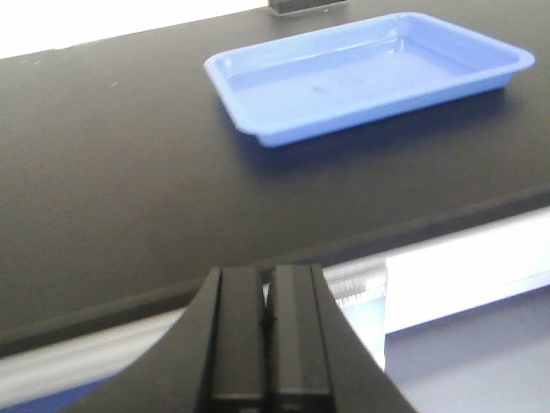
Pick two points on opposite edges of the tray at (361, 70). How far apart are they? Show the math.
Real span ≈ 32.4 cm
Edge pixels: (224, 105), (491, 38)
Span in pixels = sqrt((491 - 224)^2 + (105 - 38)^2) = 275 px
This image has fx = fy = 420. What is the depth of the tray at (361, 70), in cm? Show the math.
Distance from the camera = focal length * real span / span in pixels = 420 * 32.4 / 275 = 49.5 cm
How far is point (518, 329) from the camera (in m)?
1.054
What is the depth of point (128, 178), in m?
0.418
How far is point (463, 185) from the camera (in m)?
0.344
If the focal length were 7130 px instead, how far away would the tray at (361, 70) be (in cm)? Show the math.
Distance from the camera = focal length * real span / span in pixels = 7130 * 32.4 / 275 = 840.0 cm
